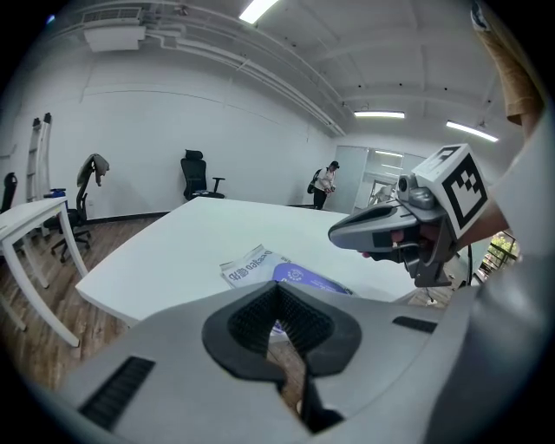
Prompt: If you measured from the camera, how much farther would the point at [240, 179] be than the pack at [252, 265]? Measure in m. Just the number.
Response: 2.48

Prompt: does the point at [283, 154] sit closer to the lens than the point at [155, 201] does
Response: no

